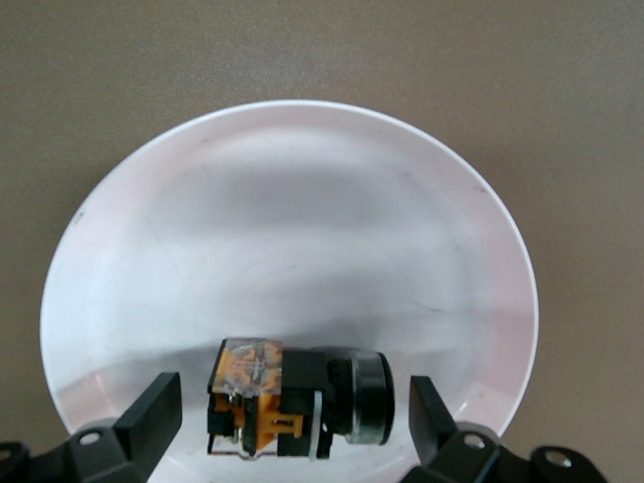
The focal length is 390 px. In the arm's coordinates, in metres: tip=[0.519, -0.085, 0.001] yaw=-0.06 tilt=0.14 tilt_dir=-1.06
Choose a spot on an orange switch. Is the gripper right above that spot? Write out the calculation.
Orange switch: pixel (292, 400)
Going straight down, the gripper lands at: (298, 384)
Offset right in the image: about -0.003 m
Offset up in the image: about 0.013 m, after correcting for the viewing angle (in raw pixels, the point is below the landing spot)
Image right, in the arm's axes = (cos(yaw), sin(yaw)) = (cos(-0.06), sin(-0.06)) = (0.998, -0.060)
Image up, in the arm's axes = (-sin(yaw), cos(yaw)) = (0.060, 0.998)
Move = offset right * image right + offset up * image up = -0.003 * (0.998, -0.060) + 0.013 * (0.060, 0.998) = (-0.002, 0.013) m
New position = tip + move = (0.519, -0.085) + (-0.002, 0.013) = (0.517, -0.072) m
Length of the move = sqrt((-0.002)^2 + 0.013^2) = 0.013 m
Lined up (within 0.02 m)? 0.013 < 0.02, so yes
